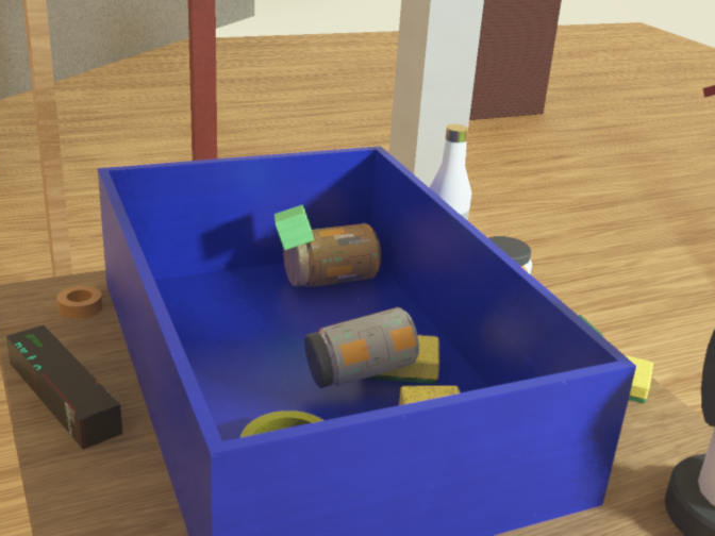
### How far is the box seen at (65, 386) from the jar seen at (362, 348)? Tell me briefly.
Best guess: 0.320 metres.

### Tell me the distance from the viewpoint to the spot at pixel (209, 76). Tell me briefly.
The spot at pixel (209, 76) sits about 2.629 metres away.

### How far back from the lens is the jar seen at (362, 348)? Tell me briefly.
0.990 metres.

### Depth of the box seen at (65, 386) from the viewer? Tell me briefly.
Estimated at 0.962 metres.

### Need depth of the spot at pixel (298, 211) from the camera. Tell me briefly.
It's about 1.194 metres away.

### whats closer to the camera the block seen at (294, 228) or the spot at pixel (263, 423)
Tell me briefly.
It looks like the spot at pixel (263, 423) is nearer.

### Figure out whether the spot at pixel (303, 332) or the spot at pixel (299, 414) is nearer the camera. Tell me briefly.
Closer: the spot at pixel (299, 414)

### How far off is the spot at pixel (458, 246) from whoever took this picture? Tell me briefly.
It's 1.097 metres away.

